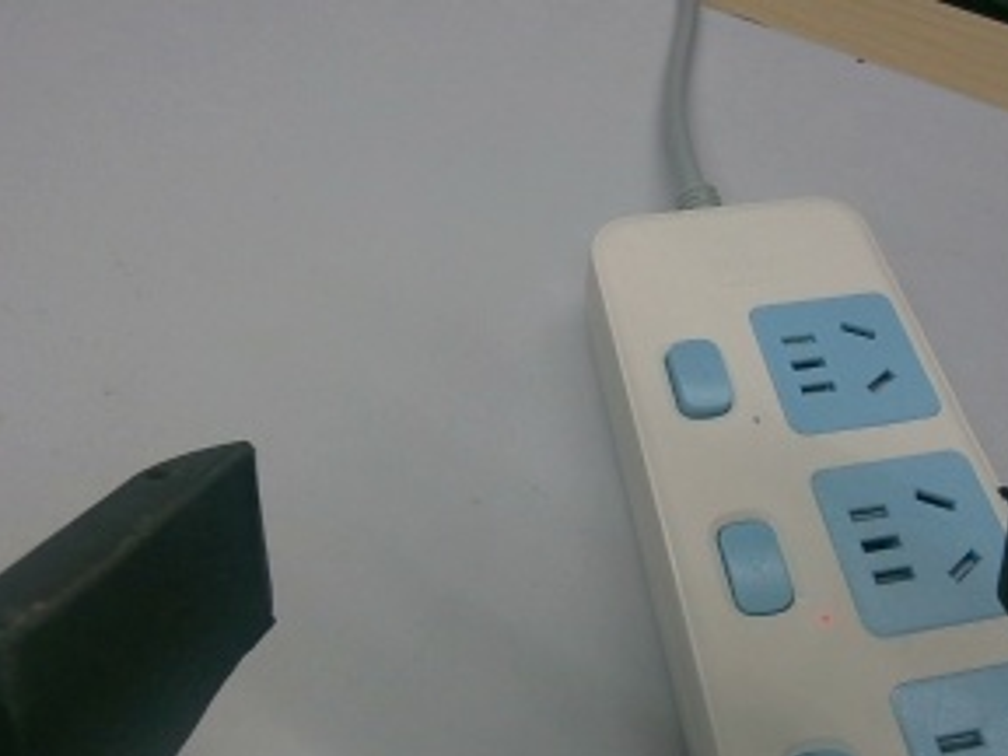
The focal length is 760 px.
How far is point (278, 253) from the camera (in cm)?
21.9
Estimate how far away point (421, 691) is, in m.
0.157
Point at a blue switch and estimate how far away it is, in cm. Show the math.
Position in the image: (754, 565)
Edge pixels: (740, 523), (770, 613)
Size in pixels = sqrt((770 - 740)^2 + (613 - 523)^2) = 95 px
Real size: about 1.7 cm
Depth = focal length * real size / size in pixels = 760 * 1.7 / 95 = 13.6 cm
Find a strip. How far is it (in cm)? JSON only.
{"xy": [806, 509], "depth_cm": 14.9}
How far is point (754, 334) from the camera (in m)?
0.170
